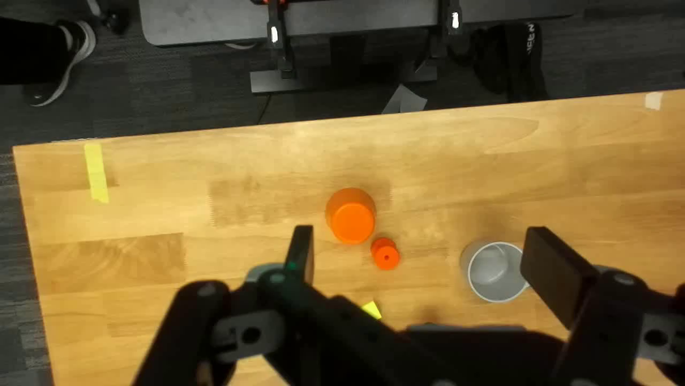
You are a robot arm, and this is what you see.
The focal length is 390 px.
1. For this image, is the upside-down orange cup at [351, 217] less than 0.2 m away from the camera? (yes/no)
No.
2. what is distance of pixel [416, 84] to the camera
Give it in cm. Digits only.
134.0
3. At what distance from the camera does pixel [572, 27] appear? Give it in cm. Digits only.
132.1
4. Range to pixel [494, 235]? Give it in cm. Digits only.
59.6
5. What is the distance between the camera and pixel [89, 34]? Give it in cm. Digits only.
128.2
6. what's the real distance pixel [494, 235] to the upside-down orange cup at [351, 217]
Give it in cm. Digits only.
23.6
